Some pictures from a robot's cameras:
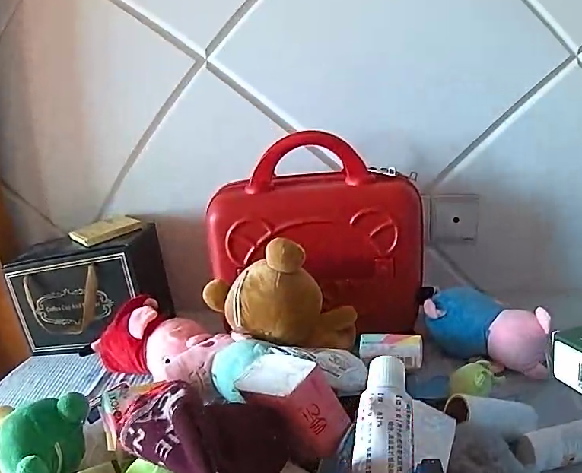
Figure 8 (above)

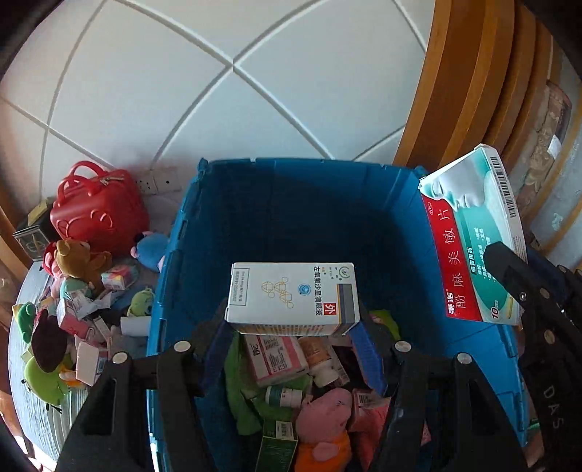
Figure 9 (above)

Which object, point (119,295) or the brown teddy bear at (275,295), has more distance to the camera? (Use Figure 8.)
point (119,295)

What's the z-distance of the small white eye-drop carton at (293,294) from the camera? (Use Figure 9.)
about 8.9 centimetres

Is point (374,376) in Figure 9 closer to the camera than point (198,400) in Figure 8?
yep

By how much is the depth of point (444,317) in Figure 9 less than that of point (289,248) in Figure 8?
22.4 centimetres

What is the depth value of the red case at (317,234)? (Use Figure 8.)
about 58.6 centimetres

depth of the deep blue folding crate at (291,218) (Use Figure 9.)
about 42.7 centimetres

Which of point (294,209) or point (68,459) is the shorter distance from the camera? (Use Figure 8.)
point (68,459)

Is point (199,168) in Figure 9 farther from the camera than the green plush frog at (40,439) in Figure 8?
nope

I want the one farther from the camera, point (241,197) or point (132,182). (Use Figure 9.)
point (132,182)

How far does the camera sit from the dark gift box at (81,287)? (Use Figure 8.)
about 67.8 centimetres

